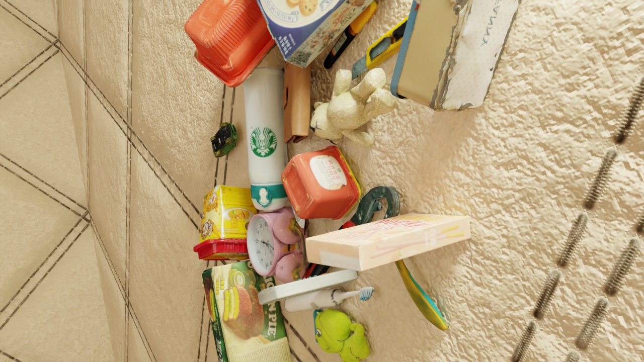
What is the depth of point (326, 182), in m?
0.588
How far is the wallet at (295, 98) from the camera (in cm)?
66.3
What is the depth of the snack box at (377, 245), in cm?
47.2
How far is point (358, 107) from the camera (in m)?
0.538
